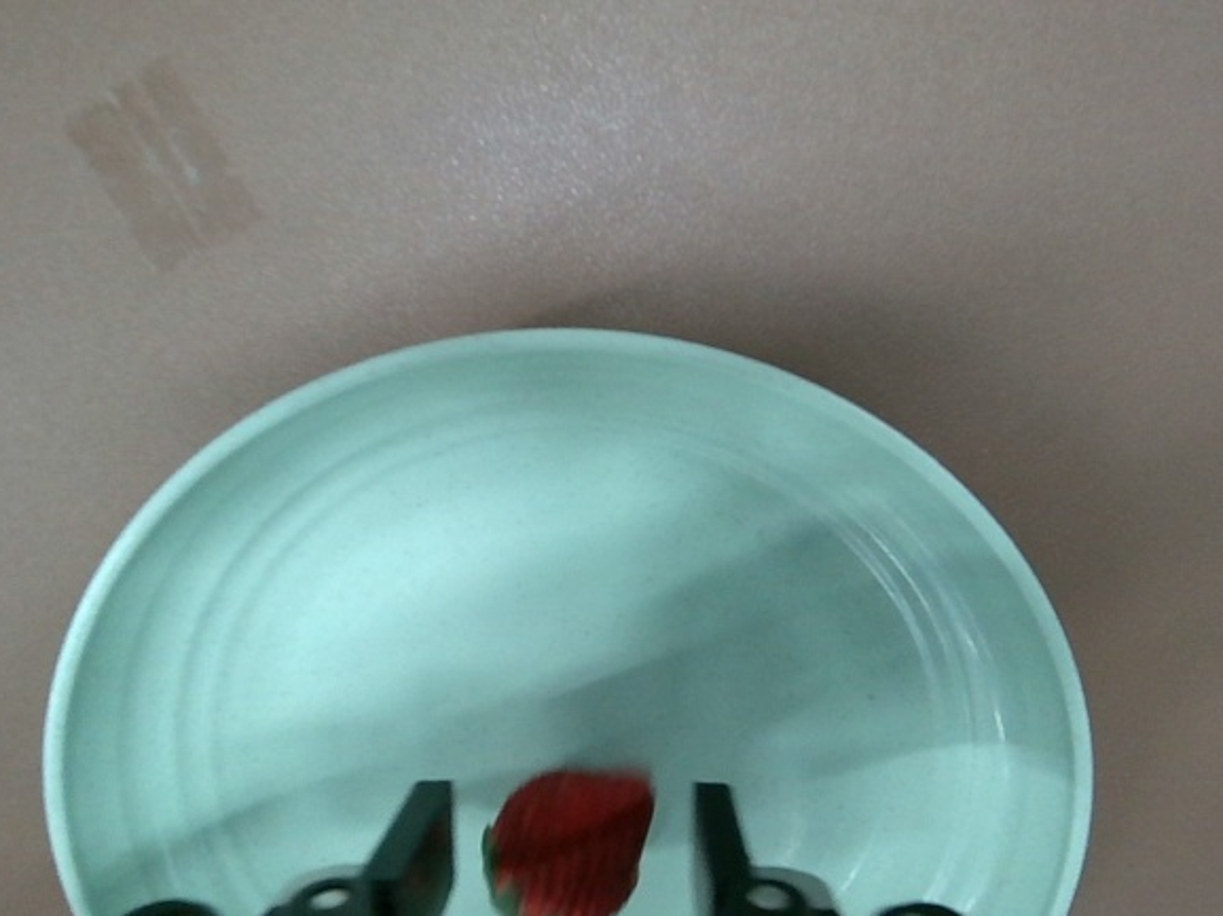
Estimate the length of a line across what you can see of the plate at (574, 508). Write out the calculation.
Actual span: about 17.9 cm
Edge pixels: (56, 672), (1078, 672)
Span in pixels = 1078 - 56 = 1022 px
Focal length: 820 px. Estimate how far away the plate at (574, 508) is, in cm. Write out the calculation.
Depth = focal length * actual span / span in pixels = 820 * 17.9 / 1022 = 14.4 cm
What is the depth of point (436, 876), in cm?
14.8
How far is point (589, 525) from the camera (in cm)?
16.0
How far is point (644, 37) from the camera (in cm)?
14.0
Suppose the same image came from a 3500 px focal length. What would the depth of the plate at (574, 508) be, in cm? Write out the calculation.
Depth = focal length * actual span / span in pixels = 3500 * 17.9 / 1022 = 61.3 cm
